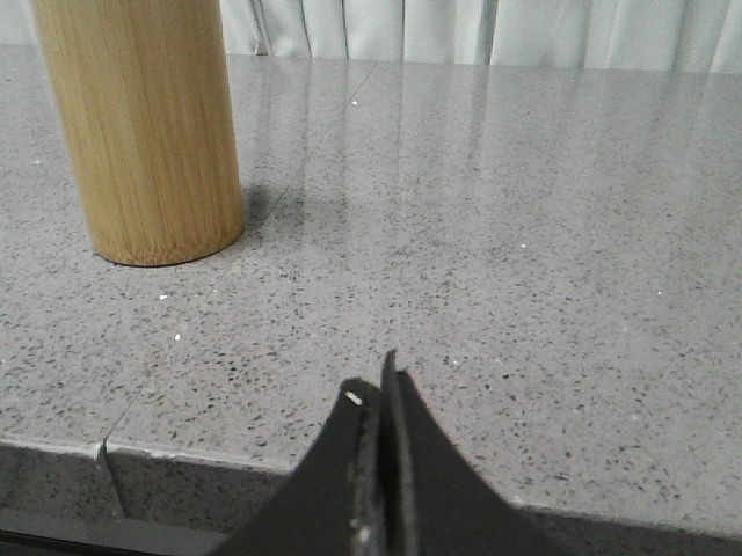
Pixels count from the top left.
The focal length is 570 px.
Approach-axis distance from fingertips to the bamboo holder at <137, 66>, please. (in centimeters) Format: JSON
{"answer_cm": 15.6}
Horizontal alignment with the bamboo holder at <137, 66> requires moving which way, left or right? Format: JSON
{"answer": "left"}
